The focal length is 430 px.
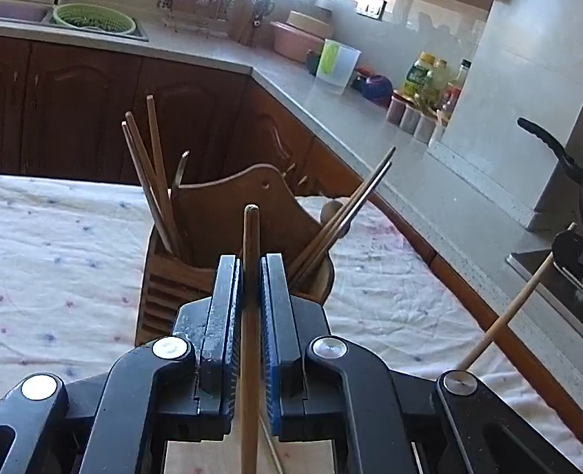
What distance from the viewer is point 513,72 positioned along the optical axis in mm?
850

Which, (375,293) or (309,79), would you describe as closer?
(375,293)

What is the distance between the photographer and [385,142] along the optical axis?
1.03m

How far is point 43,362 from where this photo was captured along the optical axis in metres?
0.31

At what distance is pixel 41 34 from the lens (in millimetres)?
956

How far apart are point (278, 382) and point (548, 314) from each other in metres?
0.64

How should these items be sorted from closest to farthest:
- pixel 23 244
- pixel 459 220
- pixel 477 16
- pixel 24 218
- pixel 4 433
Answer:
pixel 4 433
pixel 23 244
pixel 24 218
pixel 459 220
pixel 477 16

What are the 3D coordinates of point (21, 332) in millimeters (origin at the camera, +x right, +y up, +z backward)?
(-238, -98, -323)

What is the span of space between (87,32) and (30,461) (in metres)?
1.33

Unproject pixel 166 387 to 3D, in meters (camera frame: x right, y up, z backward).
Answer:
(-0.022, -0.028, -0.072)

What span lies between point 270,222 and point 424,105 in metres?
0.92

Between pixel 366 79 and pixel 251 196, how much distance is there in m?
1.25

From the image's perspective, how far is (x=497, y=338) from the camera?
569 millimetres

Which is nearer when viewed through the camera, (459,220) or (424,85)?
(459,220)

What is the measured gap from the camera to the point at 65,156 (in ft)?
4.02

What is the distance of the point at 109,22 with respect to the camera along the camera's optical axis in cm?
120.7

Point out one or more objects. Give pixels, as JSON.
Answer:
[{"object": "carved dark-wood utensil holder", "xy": [198, 258]}, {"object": "slim brown wooden chopstick", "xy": [249, 368]}]

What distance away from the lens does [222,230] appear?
37.0 cm
